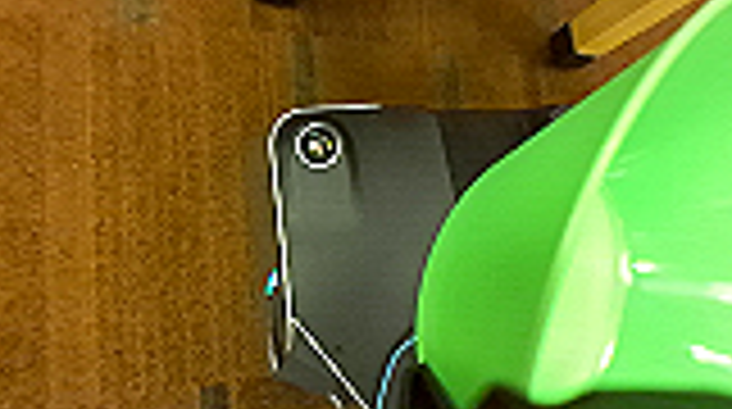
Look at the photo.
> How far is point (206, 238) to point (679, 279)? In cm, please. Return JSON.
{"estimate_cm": 68.2}
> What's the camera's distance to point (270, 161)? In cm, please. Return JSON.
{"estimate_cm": 48.6}
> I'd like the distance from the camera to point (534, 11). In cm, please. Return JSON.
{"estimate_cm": 102.0}
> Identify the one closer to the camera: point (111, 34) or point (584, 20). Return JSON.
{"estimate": "point (111, 34)"}
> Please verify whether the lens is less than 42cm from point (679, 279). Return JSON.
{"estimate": true}
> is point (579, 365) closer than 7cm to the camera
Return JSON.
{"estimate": false}
